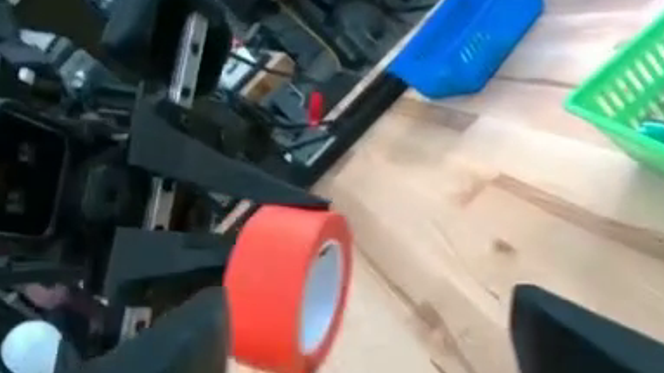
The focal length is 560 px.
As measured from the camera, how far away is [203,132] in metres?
0.236

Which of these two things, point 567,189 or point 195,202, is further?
point 567,189

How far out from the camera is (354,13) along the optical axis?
372.0 centimetres

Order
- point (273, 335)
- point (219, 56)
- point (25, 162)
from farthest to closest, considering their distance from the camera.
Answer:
point (219, 56) → point (25, 162) → point (273, 335)

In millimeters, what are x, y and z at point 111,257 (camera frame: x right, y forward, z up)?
(-83, 209, -27)

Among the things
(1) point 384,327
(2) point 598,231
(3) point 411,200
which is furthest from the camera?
(3) point 411,200

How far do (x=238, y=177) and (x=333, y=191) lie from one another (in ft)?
1.430

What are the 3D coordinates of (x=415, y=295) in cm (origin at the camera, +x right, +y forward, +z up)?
(5.9, 39.7, -7.8)

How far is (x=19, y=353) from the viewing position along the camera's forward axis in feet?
1.811

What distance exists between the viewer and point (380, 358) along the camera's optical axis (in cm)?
37.5

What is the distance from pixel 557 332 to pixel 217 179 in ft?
0.490

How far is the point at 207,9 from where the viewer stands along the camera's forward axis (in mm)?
246

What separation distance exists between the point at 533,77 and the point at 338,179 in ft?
0.807

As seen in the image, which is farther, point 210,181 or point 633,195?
point 633,195

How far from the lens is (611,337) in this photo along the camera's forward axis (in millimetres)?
82

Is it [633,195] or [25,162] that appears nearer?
[25,162]

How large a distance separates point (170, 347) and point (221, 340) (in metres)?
0.020

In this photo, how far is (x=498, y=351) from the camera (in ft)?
1.006

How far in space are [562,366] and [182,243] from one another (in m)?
0.155

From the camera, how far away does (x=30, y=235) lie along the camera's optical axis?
0.205 meters

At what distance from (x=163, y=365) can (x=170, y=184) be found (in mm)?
164

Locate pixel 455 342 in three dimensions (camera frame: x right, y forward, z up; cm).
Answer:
(7.4, 33.5, -9.4)

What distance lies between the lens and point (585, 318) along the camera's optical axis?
8.9cm
